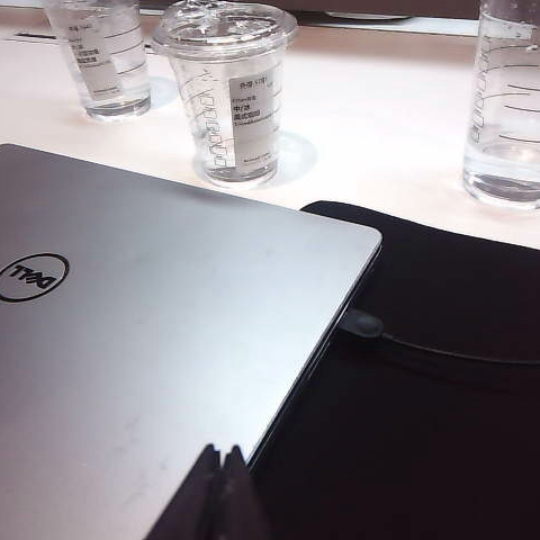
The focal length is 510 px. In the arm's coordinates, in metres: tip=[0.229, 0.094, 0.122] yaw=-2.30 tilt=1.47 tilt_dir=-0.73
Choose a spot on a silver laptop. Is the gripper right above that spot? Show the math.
Silver laptop: at (110, 339)
Where the gripper would land: below the picture
Error right in the picture ≈ -0.071 m
Error up in the picture ≈ 0.112 m
Picture right, in the arm's axes = (cos(yaw), sin(yaw)) = (cos(-2.30), sin(-2.30)) = (-0.666, -0.746)
Picture up, in the arm's axes = (-sin(yaw), cos(yaw)) = (0.746, -0.666)
Move = error right × picture right + error up × picture up = -0.071 × (-0.666, -0.746) + 0.112 × (0.746, -0.666) = (0.131, -0.022) m
New position = tip + move = (0.229, 0.094) + (0.131, -0.022) = (0.360, 0.072) m
Distance to move = √(0.131² + (-0.022)²) = 0.133 m
Lined up (within 0.02 m)? 0.133 ≥ 0.02, so no
